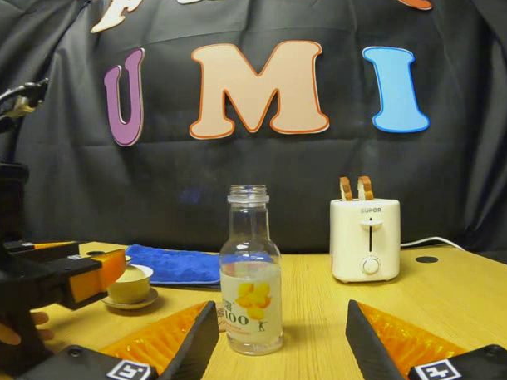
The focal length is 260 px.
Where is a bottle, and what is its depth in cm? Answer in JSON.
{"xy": [251, 285], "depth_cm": 22.4}
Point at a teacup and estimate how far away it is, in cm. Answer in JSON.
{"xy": [131, 286], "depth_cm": 29.5}
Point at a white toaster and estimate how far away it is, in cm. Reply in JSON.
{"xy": [365, 239], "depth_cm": 43.5}
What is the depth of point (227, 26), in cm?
68.0
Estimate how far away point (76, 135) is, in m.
0.691
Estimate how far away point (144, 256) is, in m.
0.508
